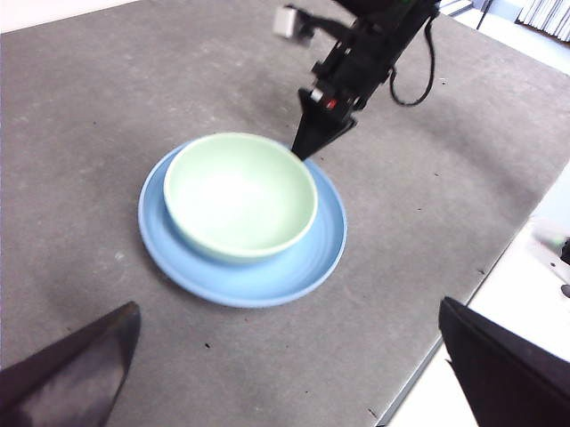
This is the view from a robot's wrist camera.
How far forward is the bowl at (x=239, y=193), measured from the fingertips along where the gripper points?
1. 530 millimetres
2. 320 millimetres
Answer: 2
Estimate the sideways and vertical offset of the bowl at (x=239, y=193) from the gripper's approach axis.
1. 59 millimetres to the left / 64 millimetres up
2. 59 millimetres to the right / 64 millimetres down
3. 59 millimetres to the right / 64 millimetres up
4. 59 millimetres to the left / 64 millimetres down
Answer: 4
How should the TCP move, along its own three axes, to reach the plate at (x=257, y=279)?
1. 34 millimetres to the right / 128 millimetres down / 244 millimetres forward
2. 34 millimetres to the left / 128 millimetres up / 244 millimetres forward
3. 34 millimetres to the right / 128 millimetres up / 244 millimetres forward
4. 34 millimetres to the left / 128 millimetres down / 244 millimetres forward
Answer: 4
